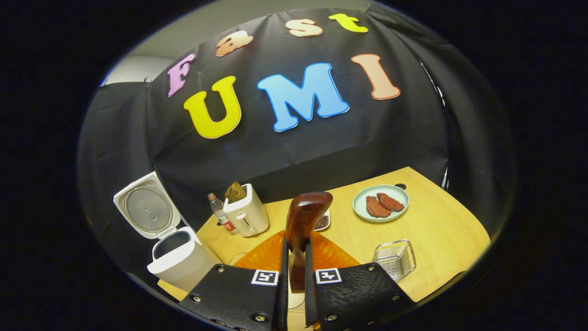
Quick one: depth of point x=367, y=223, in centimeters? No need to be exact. 41 centimeters, roughly.
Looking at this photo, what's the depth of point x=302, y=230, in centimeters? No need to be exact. 10 centimeters, roughly.
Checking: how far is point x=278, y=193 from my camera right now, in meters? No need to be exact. 0.74 meters.
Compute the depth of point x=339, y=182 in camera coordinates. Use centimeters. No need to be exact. 70 centimeters from the camera.
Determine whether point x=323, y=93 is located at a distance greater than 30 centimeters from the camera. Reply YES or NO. YES
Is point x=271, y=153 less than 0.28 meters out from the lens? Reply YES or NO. NO
